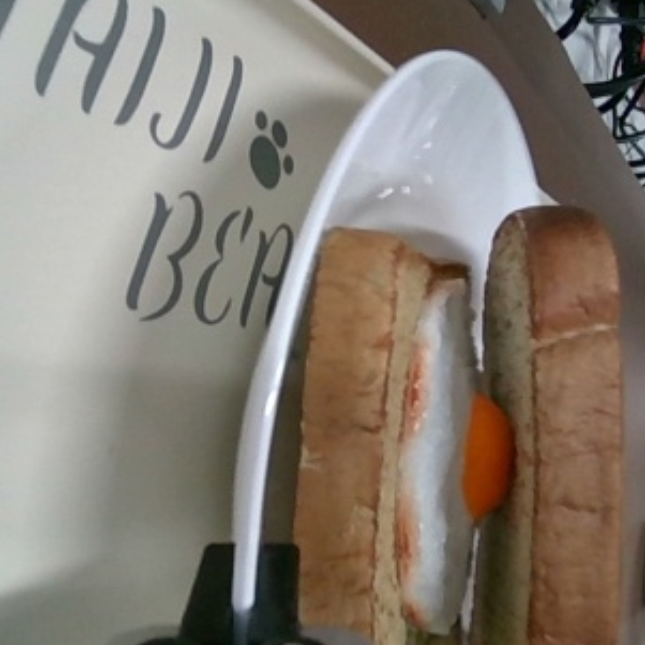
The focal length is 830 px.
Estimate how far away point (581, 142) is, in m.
0.50
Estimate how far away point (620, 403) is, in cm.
17.3
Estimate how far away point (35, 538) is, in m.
0.15
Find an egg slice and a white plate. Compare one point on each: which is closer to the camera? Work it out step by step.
Egg slice: at (433, 521), depth ≈ 17.9 cm
White plate: at (429, 168), depth ≈ 22.2 cm
Compare the depths: 17.9 < 22.2
Closer: egg slice
